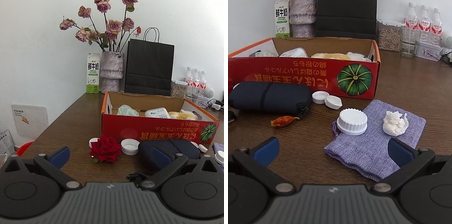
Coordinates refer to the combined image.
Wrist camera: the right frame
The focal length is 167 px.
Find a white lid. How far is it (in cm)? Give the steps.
Position in the image: (352, 121)
Endpoints: (337, 119), (366, 124)
Size in pixels = √((366 - 337)² + (124 - 119)²) = 29 px
Actual size ≈ 4.0 cm
Distance = focal length · actual size / size in pixels = 167 · 4.0 / 29 = 23.0 cm
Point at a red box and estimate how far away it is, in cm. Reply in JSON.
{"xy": [302, 78], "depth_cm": 29.7}
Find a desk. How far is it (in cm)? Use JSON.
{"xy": [435, 107], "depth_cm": 27.7}
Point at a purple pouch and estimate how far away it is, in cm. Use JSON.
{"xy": [375, 139], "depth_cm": 20.4}
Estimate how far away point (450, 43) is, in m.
0.589
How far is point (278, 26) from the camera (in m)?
0.726
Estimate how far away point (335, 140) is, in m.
0.196
